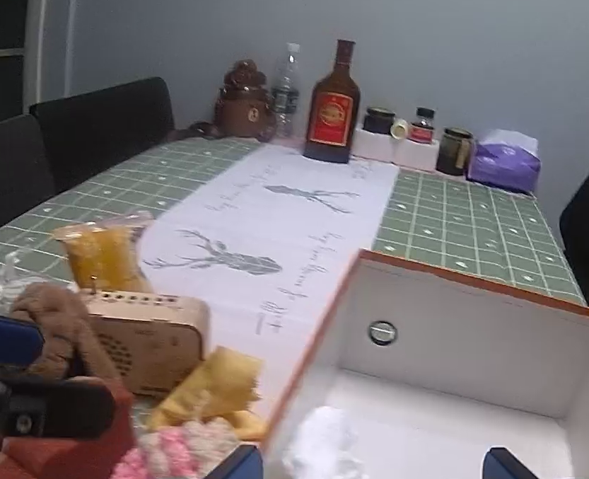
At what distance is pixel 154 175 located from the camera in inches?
35.24

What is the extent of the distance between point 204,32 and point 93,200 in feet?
2.11

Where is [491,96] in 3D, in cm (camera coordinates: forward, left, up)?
(111.3, -42.9, 33.5)

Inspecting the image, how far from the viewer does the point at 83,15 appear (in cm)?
128.9

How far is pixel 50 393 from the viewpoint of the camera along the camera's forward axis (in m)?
0.14

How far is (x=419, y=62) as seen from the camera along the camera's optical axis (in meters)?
1.13

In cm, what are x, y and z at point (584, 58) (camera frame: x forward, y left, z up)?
(102.0, -62.3, 43.6)

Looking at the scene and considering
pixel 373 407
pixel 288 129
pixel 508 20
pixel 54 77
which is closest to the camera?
pixel 373 407

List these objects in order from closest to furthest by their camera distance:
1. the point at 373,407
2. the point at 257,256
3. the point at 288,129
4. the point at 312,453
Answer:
1. the point at 312,453
2. the point at 373,407
3. the point at 257,256
4. the point at 288,129

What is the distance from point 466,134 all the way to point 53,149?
2.719ft

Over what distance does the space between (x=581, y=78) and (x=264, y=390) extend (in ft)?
3.39

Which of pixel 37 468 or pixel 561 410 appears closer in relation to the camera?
pixel 37 468

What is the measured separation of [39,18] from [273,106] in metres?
0.78

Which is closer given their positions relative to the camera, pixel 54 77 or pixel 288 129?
pixel 288 129

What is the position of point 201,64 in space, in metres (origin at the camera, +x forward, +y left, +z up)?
(1.256, 0.238, 0.437)

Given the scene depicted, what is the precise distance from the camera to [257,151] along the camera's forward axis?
3.631ft

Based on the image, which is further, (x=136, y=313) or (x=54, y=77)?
(x=54, y=77)

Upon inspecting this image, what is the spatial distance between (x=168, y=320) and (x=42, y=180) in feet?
1.72

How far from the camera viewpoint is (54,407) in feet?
0.47

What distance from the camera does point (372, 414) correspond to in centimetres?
40.4

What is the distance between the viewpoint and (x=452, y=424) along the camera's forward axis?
40.0 cm

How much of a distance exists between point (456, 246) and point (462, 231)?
7.2 cm

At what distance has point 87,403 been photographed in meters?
0.15
